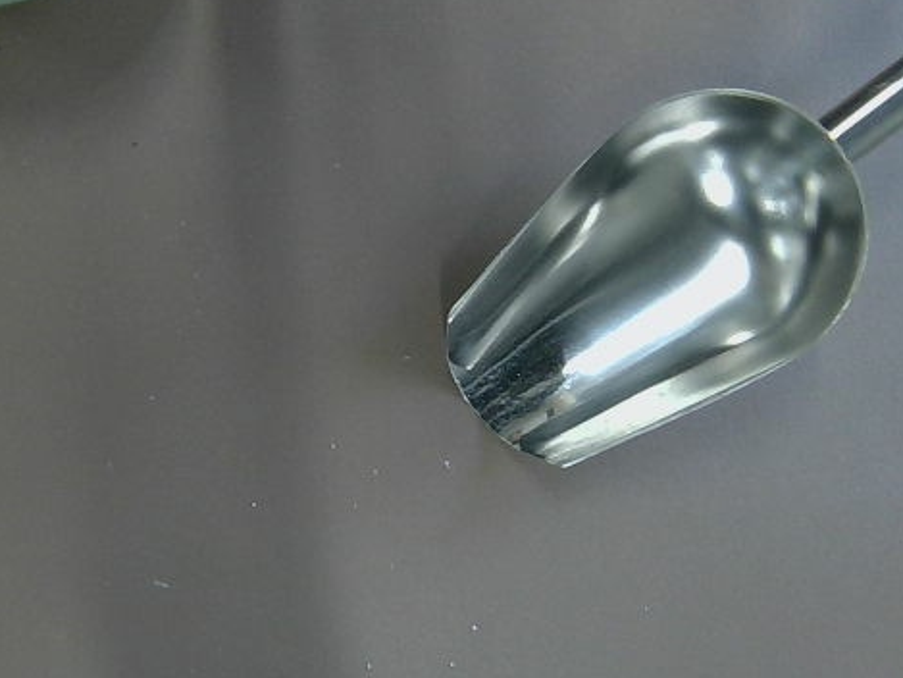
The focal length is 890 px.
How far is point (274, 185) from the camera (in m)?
0.338
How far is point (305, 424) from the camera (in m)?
0.338
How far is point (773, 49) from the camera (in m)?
0.333
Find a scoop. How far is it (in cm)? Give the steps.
Location: (661, 280)
Endpoints: (666, 100), (833, 322)
Apparent span = sqrt((833 - 666)^2 + (322 - 100)^2) = 278 px
Physical span: about 9.3 cm
Distance = focal length * physical span / apparent span = 890 * 9.3 / 278 = 29.8 cm
